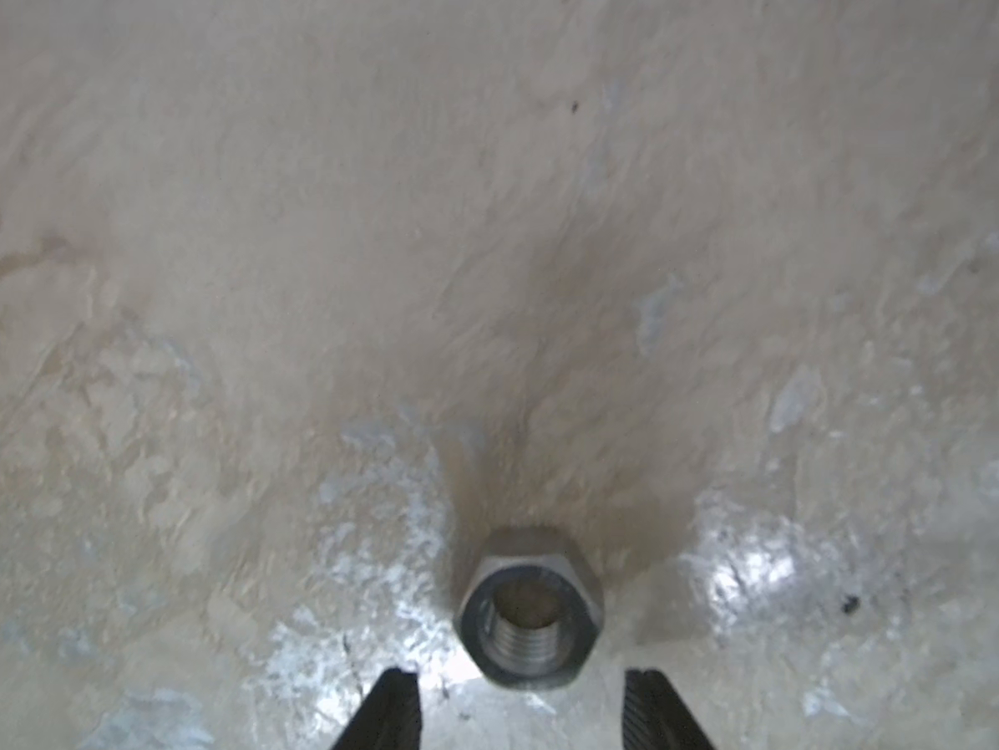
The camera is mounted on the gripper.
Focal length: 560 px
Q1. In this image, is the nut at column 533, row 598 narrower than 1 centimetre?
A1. no

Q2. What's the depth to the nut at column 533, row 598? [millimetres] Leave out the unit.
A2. 107

